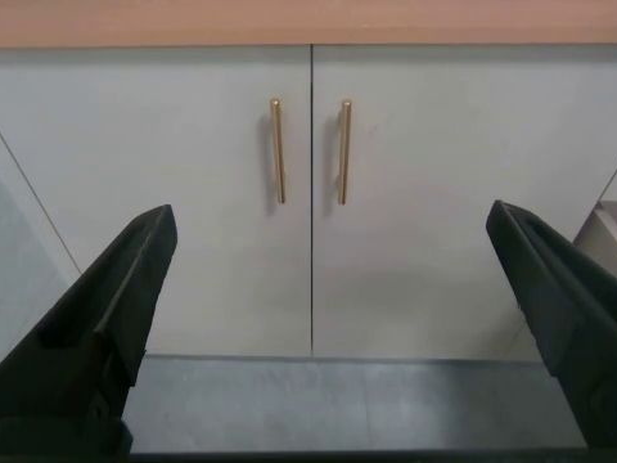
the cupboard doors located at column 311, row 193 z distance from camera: 60.1 centimeters
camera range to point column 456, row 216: 62.8 centimeters
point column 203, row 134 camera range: 53.6 centimeters
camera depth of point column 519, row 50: 46.2 centimeters
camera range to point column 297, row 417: 91.7 centimeters
